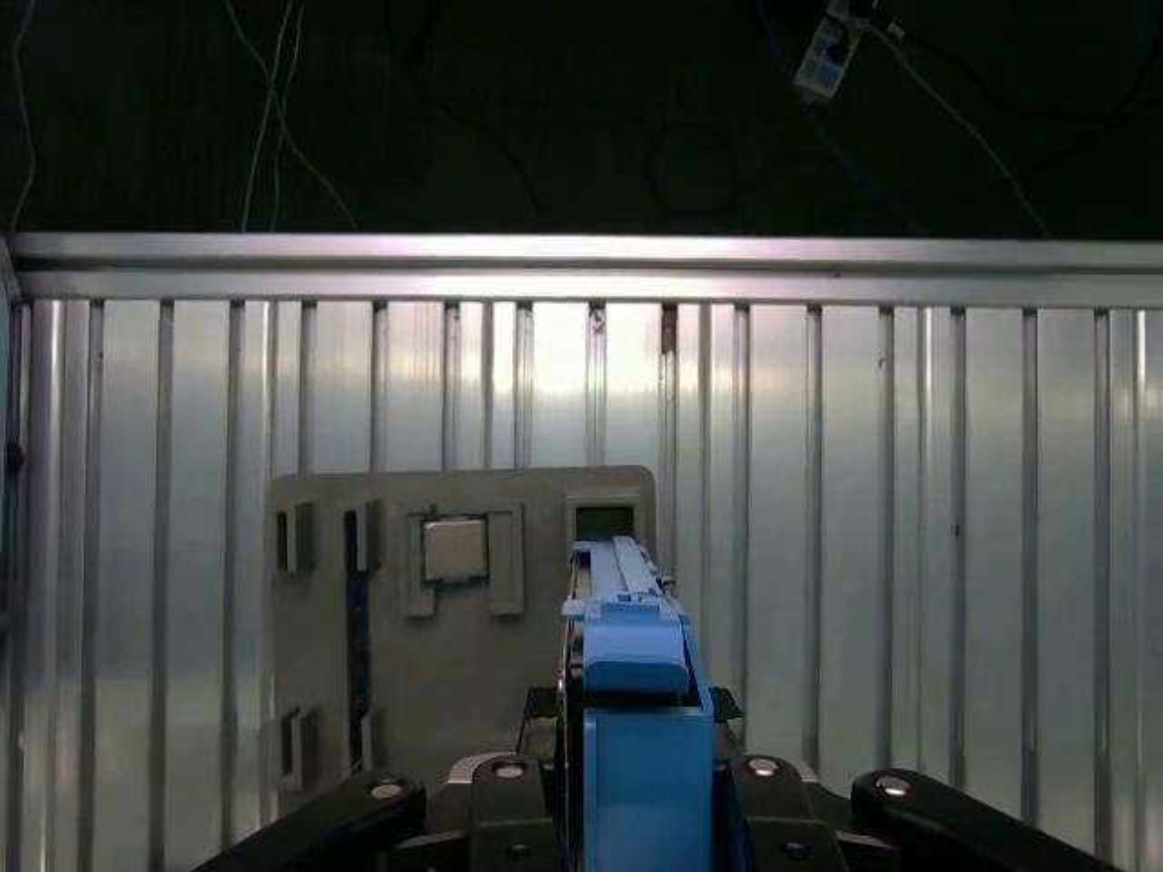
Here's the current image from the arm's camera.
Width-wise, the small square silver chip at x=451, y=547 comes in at 3.2 centimeters.
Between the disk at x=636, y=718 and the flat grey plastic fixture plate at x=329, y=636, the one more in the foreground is the disk.
